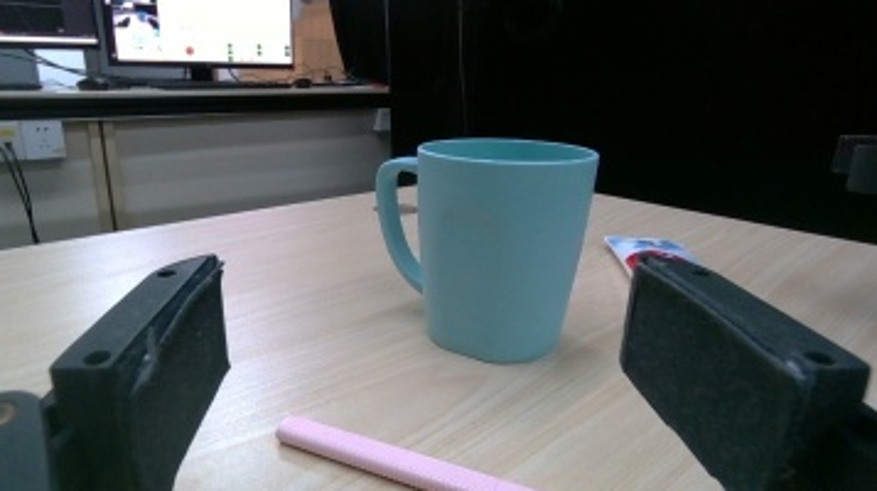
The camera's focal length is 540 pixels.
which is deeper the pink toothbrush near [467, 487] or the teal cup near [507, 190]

Probably the teal cup.

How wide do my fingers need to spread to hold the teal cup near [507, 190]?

Approximately 10.9 centimetres.

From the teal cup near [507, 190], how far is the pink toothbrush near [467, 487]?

I'd say 12.0 centimetres.

